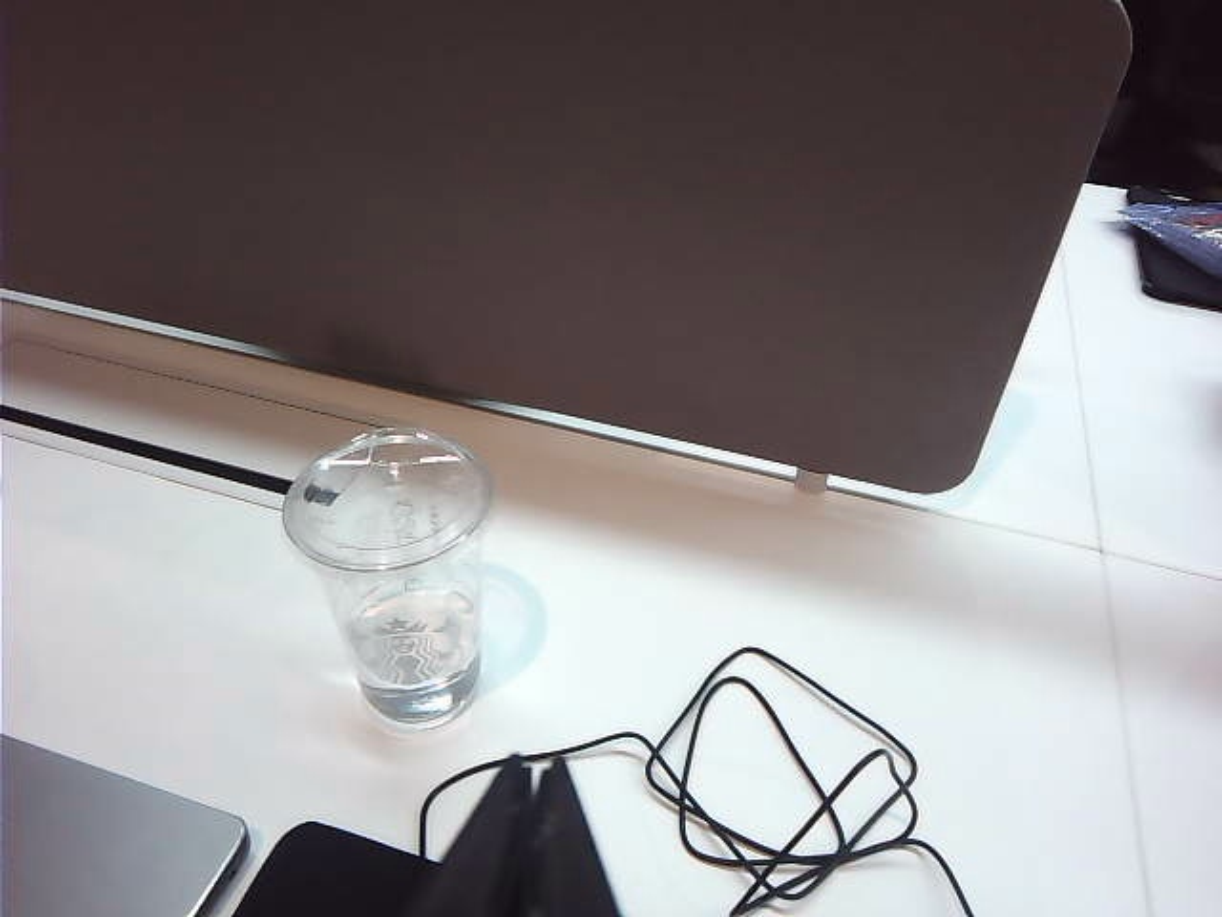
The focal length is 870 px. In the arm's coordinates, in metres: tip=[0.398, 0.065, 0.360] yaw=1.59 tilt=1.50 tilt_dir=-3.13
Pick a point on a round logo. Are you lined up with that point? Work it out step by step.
Round logo: pixel (411, 652)
Spot straight below the gripper: below the image
Gap right in the image ≈ -0.087 m
Gap up in the image ≈ 0.234 m
Image right, in the arm's axes = (cos(yaw), sin(yaw)) = (cos(1.59), sin(1.59)) = (-0.019, 1.000)
Image up, in the arm's axes = (-sin(yaw), cos(yaw)) = (-1.000, -0.019)
Move = gap right × image right + gap up × image up = -0.087 × (-0.019, 1.000) + 0.234 × (-1.000, -0.019) = (-0.232, -0.091) m
New position = tip + move = (0.398, 0.065) + (-0.232, -0.091) = (0.166, -0.026) m
Length of the move = √((-0.232)² + (-0.091)²) = 0.249 m
Lined up (within 0.02 m)? 0.249 ≥ 0.02, so no
